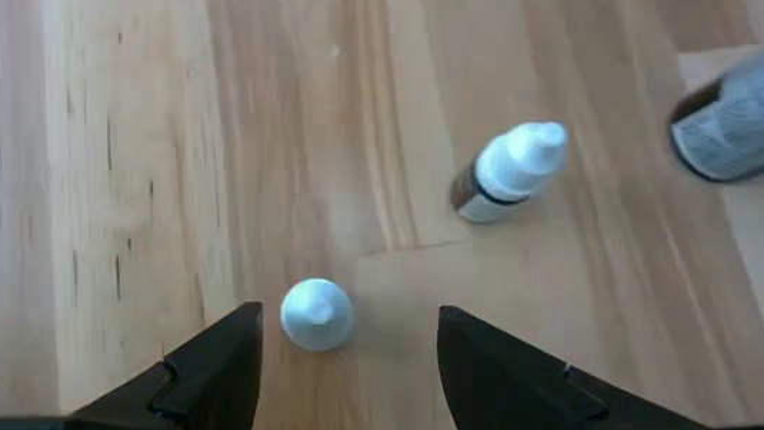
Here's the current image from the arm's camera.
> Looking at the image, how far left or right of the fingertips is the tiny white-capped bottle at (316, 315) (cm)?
Just about 1 cm left.
